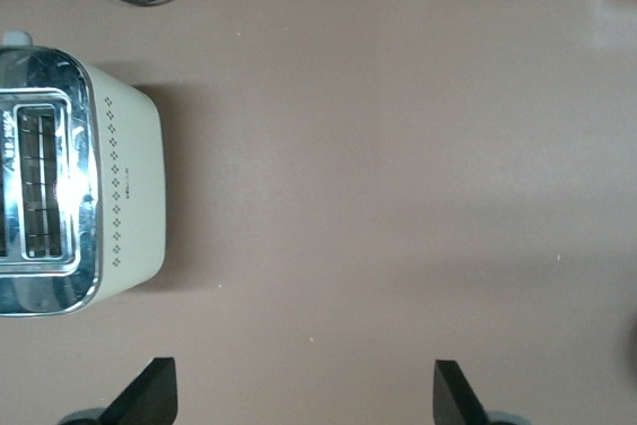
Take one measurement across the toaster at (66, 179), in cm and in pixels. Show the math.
Real size: about 23.9 cm
Opposite edges: (66, 53), (66, 312)
Size in pixels = 312 - 53 = 259 px
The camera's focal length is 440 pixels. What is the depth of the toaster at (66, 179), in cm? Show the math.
Depth = focal length * real size / size in pixels = 440 * 23.9 / 259 = 40.6 cm
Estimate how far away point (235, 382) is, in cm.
58.3
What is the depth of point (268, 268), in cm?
57.4
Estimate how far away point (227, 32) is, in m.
0.56
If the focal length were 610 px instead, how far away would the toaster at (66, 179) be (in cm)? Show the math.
Depth = focal length * real size / size in pixels = 610 * 23.9 / 259 = 56.3 cm
